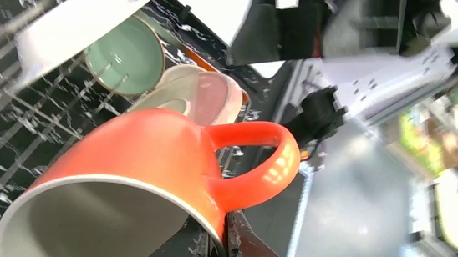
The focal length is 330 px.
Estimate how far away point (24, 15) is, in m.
0.50
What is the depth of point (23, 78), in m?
0.35
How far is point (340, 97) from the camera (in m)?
0.61
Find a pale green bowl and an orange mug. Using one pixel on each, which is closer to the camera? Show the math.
Pale green bowl: at (130, 47), depth ≈ 49.9 cm
Orange mug: at (159, 154), depth ≈ 11.3 cm
Depths: 11.3 < 49.9
Closer to the camera: orange mug
